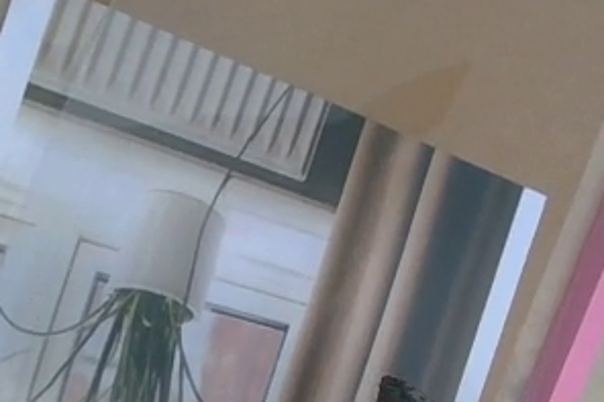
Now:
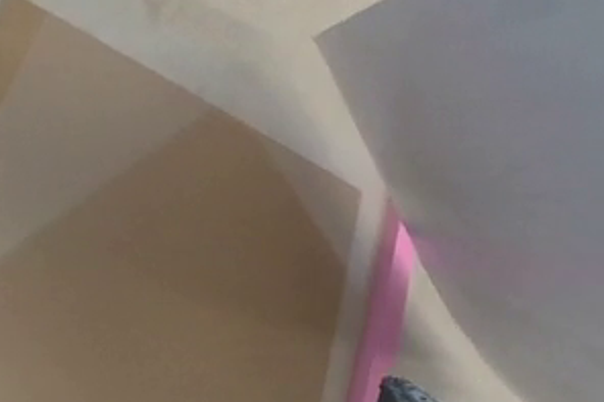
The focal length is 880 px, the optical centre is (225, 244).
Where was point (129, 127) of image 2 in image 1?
out of view
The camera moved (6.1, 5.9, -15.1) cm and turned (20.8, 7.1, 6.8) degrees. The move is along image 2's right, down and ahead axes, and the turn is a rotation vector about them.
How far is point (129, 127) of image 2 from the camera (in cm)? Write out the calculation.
In image 1: out of view, so can't triangulate
Depth ≈ 58.7 cm
